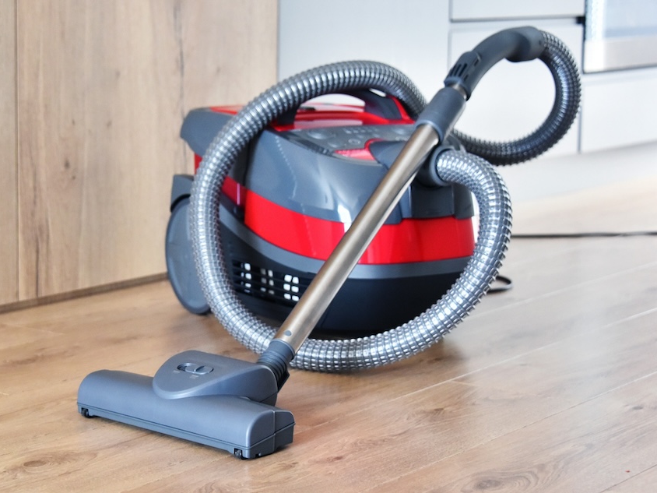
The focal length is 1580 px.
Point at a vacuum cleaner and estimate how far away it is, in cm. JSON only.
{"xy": [327, 236], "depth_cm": 216.4}
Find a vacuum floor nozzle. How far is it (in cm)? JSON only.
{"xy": [194, 403], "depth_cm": 183.5}
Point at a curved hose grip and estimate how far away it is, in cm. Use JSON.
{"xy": [494, 54], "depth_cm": 222.5}
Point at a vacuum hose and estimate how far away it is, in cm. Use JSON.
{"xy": [445, 170], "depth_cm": 209.7}
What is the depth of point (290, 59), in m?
2.92
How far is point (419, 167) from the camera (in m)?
2.08
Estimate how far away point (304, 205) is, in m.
2.18
